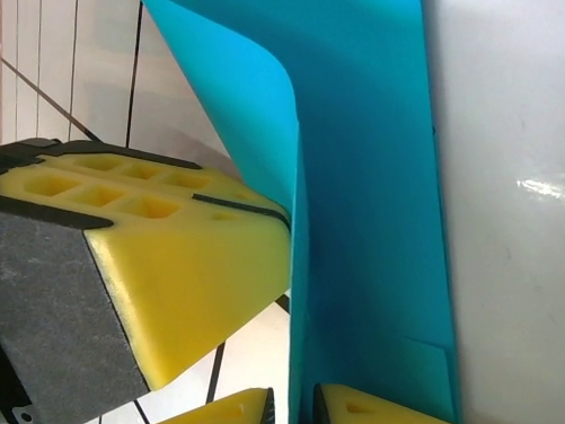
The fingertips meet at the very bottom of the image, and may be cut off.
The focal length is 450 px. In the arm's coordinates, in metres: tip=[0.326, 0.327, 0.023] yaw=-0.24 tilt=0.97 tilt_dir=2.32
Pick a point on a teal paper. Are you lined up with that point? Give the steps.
Teal paper: at (302, 62)
Going straight down, the gripper lands at: (295, 409)
Gap right in the image: about 0.000 m
Gap up in the image: about 0.074 m
Image right, in the arm's axes = (cos(yaw), sin(yaw)) = (cos(-0.24), sin(-0.24)) = (0.971, -0.238)
Image up, in the arm's axes = (-sin(yaw), cos(yaw)) = (0.238, 0.971)
Move = gap right * image right + gap up * image up = 0.000 * (0.971, -0.238) + 0.074 * (0.238, 0.971) = (0.018, 0.072) m
Goal = tip + move = (0.326, 0.327) + (0.018, 0.072) = (0.344, 0.399) m
Length of the move = sqrt(0.018^2 + 0.072^2) = 0.074 m
Lined up (within 0.02 m)? 0.074 >= 0.02, so no
